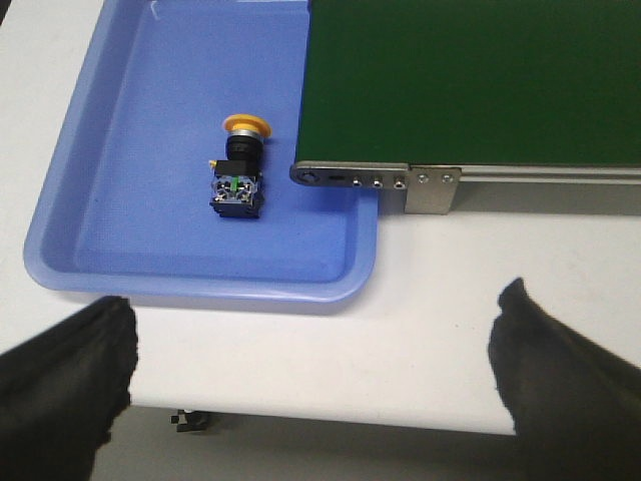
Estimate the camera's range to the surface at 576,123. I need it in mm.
322 mm
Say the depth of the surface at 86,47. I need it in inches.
19 in
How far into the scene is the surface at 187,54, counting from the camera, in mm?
466 mm
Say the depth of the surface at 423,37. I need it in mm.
364 mm
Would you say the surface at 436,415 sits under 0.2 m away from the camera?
no
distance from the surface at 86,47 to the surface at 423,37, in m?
0.32 m
